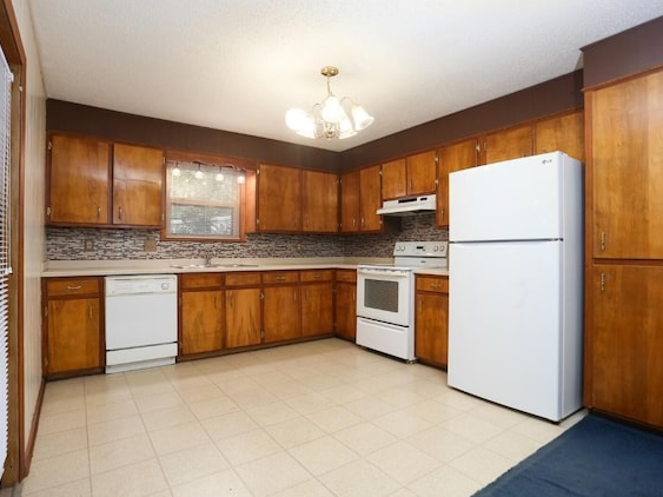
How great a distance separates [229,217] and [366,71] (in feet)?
8.07

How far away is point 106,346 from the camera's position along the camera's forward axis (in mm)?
3341

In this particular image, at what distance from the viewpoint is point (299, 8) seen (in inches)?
85.8

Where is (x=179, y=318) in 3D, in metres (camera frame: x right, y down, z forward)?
(-1.44, 0.66, 3.68)

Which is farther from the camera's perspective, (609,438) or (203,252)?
(203,252)

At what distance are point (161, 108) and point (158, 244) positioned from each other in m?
1.36

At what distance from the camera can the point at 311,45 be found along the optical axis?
2549mm

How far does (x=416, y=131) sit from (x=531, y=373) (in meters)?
2.70

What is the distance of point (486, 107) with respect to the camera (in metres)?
3.51

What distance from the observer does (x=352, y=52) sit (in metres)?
2.64

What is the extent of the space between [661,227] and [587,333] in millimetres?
779

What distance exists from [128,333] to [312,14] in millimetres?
2937

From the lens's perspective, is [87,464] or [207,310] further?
[207,310]

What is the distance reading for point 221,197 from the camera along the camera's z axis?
457cm

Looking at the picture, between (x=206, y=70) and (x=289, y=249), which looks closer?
(x=206, y=70)

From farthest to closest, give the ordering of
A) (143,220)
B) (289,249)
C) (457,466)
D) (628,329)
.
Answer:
(289,249), (143,220), (628,329), (457,466)

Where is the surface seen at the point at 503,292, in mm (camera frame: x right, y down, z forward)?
(1190, 306, 2685)

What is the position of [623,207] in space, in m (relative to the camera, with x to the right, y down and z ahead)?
(1.80, -0.25, 2.39)

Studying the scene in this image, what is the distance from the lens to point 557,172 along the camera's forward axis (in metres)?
2.44

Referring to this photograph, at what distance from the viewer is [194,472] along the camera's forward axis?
190 cm

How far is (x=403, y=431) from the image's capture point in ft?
7.65

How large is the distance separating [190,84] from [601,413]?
3.83 metres

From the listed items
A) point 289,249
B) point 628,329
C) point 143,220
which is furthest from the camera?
point 289,249
